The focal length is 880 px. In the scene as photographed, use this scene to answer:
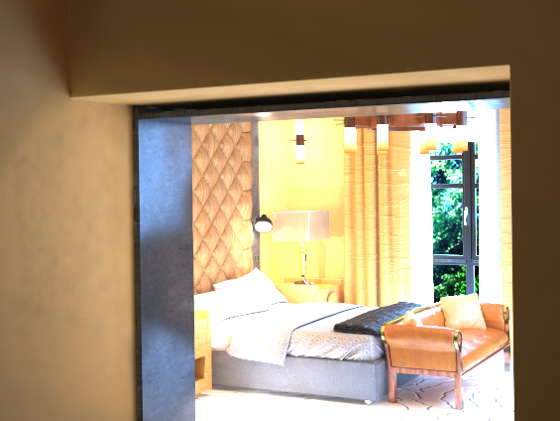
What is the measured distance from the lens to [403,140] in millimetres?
8937

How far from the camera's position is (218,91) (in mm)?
4747

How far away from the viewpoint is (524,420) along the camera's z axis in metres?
3.80

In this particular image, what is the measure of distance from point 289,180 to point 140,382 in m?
4.60

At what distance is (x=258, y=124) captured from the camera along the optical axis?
29.9 ft

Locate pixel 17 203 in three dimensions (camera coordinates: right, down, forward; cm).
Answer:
(-137, -4, 463)

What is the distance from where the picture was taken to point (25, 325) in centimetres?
469

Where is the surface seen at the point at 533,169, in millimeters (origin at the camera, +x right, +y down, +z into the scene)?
(1096, -178, 3753)

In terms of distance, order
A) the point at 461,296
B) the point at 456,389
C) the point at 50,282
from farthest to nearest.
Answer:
the point at 461,296 > the point at 456,389 > the point at 50,282

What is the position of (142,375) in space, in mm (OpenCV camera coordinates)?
(-850, 1019, 5494)

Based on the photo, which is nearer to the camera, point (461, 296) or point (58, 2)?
point (58, 2)

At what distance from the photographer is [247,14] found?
4.42 m

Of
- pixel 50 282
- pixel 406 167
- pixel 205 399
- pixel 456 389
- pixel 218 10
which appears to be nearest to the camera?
pixel 218 10

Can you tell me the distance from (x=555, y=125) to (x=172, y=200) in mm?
2805

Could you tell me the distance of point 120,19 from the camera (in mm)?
4797

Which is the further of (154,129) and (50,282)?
(154,129)

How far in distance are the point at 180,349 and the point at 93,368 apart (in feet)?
2.68

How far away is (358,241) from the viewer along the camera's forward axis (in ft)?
30.0

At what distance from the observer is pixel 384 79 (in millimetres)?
4285

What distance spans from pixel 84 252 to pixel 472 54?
2501 millimetres

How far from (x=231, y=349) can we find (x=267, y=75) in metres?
3.32

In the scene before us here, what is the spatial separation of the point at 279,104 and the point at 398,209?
4247mm

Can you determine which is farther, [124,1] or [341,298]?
[341,298]
